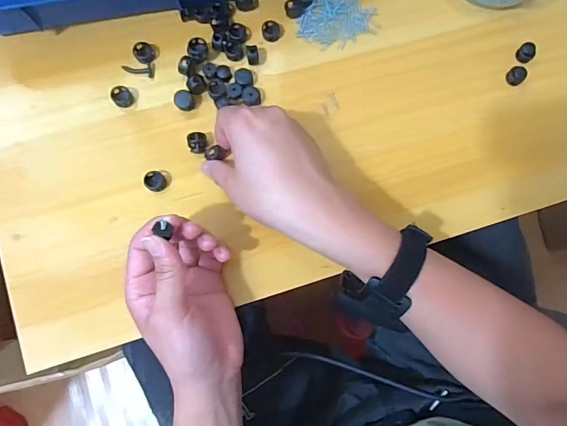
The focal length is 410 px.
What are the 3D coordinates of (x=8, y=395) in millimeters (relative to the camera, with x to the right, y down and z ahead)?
(-507, 340, 793)

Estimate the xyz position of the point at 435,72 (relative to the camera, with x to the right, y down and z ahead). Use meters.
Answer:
(0.153, -0.140, 0.412)

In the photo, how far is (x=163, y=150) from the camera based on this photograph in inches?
15.43

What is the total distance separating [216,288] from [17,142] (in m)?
0.219

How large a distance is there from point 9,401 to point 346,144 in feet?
2.646

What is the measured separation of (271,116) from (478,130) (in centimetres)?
22.2

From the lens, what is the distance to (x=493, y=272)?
0.381m

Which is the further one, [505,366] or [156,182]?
[156,182]

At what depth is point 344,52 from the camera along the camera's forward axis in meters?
0.412

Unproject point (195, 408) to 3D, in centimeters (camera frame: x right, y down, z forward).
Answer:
(-6.4, 14.3, 30.0)

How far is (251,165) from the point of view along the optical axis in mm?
301

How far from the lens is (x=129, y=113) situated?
40.0 cm

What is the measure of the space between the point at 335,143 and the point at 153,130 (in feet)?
0.553

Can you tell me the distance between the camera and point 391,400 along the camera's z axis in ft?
1.264

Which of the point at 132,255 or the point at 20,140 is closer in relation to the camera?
the point at 132,255

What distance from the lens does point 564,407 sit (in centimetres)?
25.6

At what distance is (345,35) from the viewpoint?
41.4cm

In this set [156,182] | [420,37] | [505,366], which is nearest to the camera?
[505,366]

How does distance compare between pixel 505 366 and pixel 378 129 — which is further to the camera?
pixel 378 129

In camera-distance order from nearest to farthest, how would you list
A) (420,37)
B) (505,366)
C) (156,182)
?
(505,366) → (156,182) → (420,37)

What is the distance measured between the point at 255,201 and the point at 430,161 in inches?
7.49

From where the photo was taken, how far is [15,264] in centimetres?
36.9

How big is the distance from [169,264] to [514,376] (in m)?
0.256
